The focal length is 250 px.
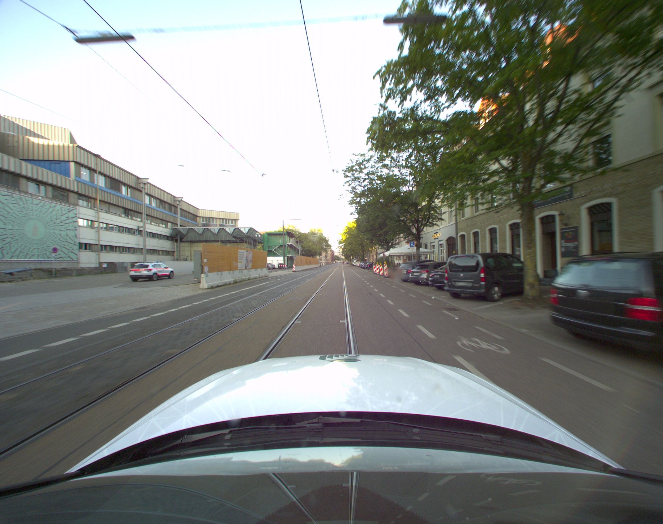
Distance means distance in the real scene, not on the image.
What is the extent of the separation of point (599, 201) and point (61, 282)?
3452 cm

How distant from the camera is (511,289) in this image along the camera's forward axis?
30.3 ft

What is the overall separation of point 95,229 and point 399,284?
39787 millimetres

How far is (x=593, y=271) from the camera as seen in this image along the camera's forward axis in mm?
4161

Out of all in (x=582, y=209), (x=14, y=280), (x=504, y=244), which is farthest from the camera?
(x=14, y=280)

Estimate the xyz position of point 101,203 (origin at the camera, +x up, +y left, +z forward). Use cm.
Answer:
(780, 3213, 3403)

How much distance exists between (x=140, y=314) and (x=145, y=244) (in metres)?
43.7

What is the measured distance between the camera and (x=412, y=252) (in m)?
23.2

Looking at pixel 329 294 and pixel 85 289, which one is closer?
pixel 329 294

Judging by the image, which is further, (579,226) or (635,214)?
(579,226)

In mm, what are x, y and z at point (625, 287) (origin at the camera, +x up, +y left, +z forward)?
(-393, -4198, 3596)

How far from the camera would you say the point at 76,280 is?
22231mm

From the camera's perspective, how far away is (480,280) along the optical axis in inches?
345

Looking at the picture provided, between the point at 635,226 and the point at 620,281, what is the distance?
8.50 metres

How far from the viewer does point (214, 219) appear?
6775 cm

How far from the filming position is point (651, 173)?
8.52 m

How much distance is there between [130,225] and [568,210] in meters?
51.6

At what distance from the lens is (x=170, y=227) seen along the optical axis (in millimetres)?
51857

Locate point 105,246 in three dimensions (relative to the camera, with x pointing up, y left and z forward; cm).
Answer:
(192, 3230, 3468)

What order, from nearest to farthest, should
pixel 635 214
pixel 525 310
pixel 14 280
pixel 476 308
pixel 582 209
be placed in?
1. pixel 525 310
2. pixel 476 308
3. pixel 635 214
4. pixel 582 209
5. pixel 14 280

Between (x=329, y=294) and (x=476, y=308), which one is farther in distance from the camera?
(x=329, y=294)

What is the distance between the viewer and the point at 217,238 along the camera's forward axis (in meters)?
51.8

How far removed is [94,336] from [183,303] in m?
5.18
